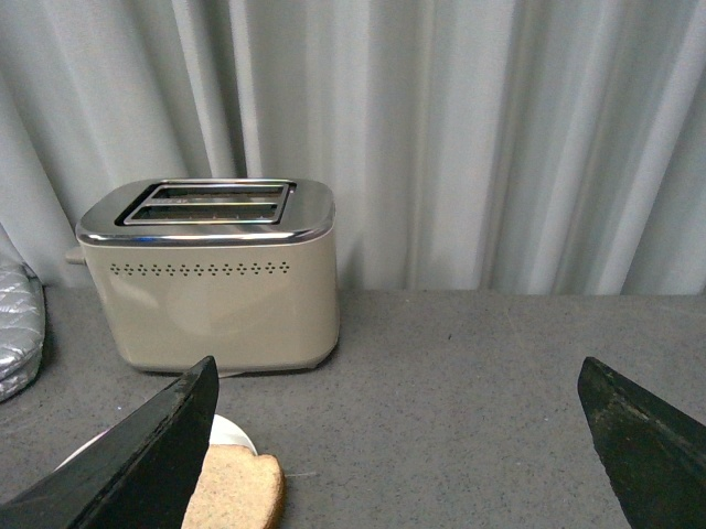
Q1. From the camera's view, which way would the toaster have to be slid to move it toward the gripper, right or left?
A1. right

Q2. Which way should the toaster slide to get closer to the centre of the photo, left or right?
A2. right

